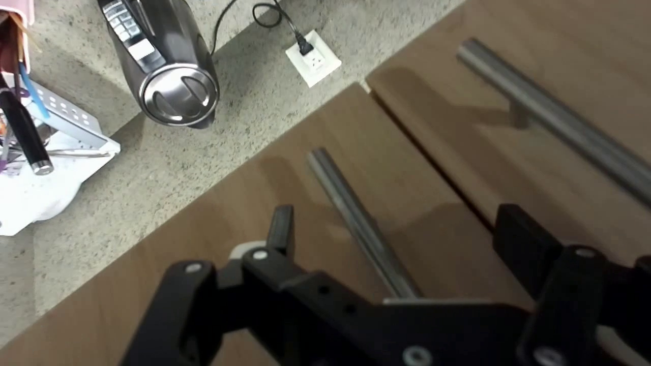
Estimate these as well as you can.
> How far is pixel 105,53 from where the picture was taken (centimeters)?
71.6
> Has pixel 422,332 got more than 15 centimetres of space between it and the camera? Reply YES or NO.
NO
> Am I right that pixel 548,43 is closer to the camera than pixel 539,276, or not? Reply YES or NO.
NO
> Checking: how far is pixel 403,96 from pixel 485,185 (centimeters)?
7.2
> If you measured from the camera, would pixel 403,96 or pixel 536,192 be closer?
pixel 536,192
